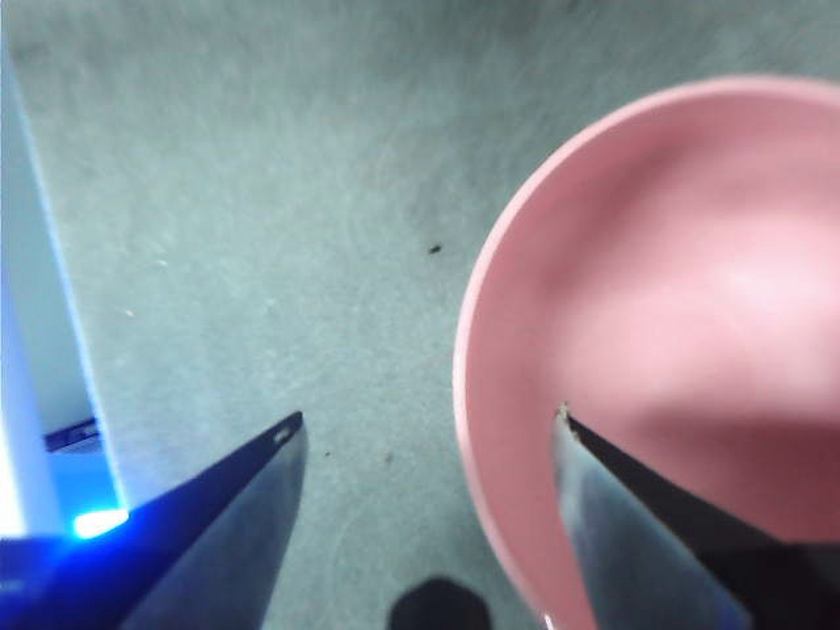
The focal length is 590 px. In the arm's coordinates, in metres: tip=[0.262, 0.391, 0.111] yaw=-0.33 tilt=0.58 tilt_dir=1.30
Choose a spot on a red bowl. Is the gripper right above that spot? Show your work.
Red bowl: pixel (654, 288)
Where the gripper would land: (437, 430)
Gap right in the picture ≈ 0.076 m
Gap up in the picture ≈ 0.049 m
Picture right, in the arm's axes = (cos(yaw), sin(yaw)) = (cos(-0.33), sin(-0.33)) = (0.946, -0.324)
Picture up, in the arm's axes = (-sin(yaw), cos(yaw)) = (0.324, 0.946)
Move = gap right * picture right + gap up * picture up = 0.076 * (0.946, -0.324) + 0.049 * (0.324, 0.946) = (0.088, 0.022) m
New position = tip + move = (0.262, 0.391) + (0.088, 0.022) = (0.350, 0.413) m
Distance to move = sqrt(0.088^2 + 0.022^2) = 0.091 m
Lined up (within 0.02 m)? 0.091 >= 0.02, so no
